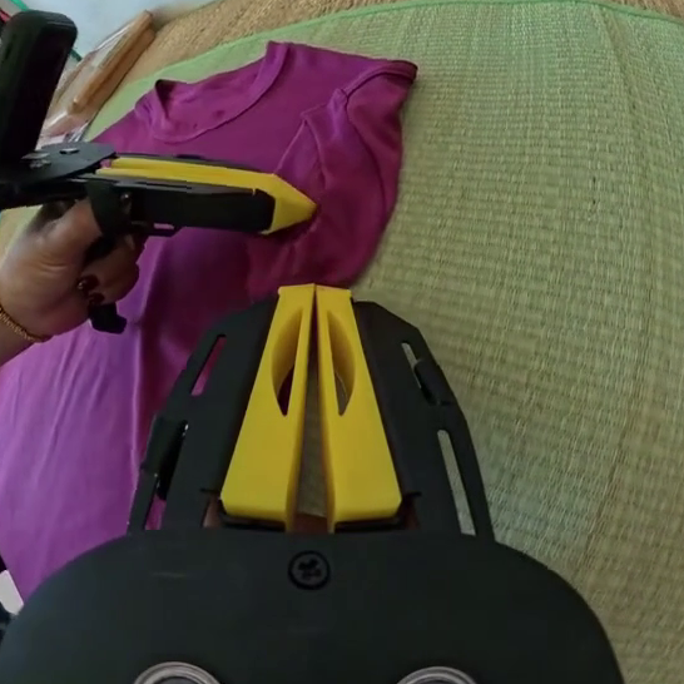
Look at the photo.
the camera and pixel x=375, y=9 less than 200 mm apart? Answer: No.
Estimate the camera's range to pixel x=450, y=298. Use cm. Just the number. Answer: 16.0
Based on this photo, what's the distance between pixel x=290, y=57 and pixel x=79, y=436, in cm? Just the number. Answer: 37.8
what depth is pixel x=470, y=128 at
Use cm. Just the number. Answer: 18.0
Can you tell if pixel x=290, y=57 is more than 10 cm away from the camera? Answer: Yes.
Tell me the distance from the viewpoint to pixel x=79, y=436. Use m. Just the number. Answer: 0.228
